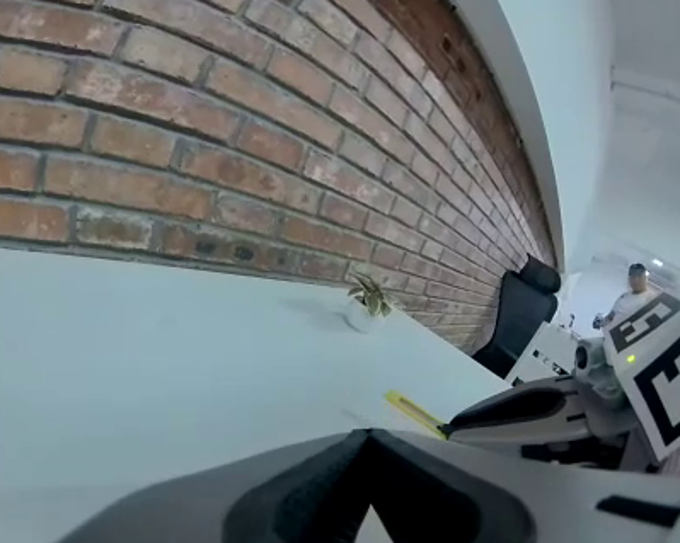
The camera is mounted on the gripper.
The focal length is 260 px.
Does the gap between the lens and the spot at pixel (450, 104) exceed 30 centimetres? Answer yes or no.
Yes.
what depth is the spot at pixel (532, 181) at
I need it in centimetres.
104 centimetres.
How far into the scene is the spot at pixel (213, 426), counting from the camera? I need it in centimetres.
15 centimetres.
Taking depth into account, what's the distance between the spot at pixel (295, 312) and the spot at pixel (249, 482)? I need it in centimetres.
31 centimetres.
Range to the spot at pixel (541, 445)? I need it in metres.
0.11 metres.
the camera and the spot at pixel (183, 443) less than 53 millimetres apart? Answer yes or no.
No.
